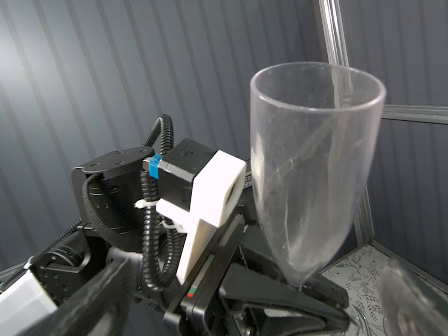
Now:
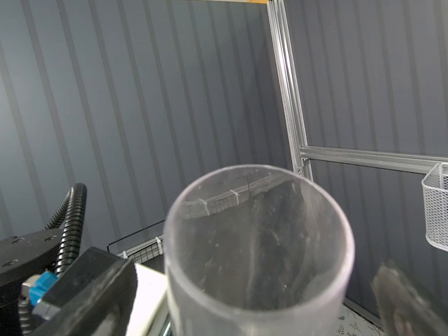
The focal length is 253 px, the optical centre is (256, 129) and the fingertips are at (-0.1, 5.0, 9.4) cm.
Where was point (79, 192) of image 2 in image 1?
[167, 119]
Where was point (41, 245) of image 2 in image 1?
[137, 154]
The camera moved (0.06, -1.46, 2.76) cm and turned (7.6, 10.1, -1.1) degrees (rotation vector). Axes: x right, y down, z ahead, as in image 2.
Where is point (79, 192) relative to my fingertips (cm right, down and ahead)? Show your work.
Match in image 1: (167, 119)
Lens distortion: small, but non-square pixels can throw off triangulation
Depth: about 19.3 cm
Right of the camera: about -13.5 cm
Down from the camera: about 4.5 cm
From the fingertips = (right, down, depth) - fingertips = (-13.5, 4.5, 19.3) - (-0.1, 5.0, 9.4) = (-13.4, -0.5, 9.9) cm
Between the fingers? no
